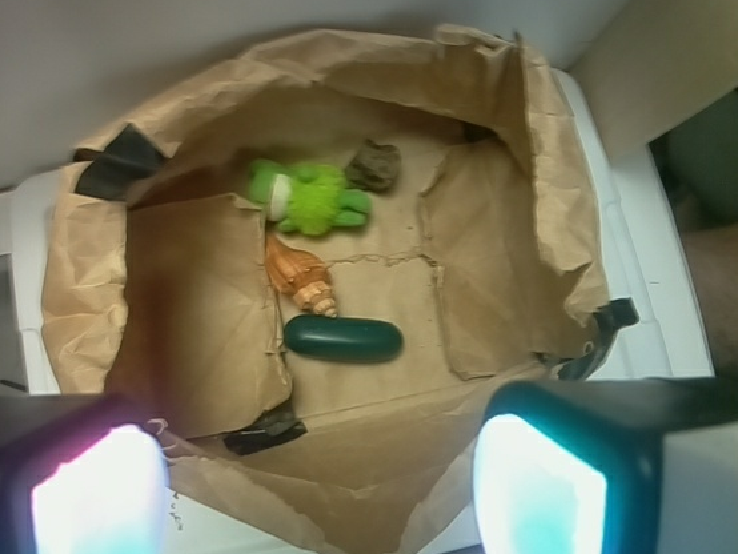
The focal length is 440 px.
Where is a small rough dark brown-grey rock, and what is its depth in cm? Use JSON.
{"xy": [373, 168], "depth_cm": 26.9}
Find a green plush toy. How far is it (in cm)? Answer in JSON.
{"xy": [303, 196], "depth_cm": 26.4}
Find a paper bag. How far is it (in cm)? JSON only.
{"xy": [477, 255], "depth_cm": 28.3}
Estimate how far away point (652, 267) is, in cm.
28.1
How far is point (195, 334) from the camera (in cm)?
27.7
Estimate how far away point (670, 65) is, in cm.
21.8
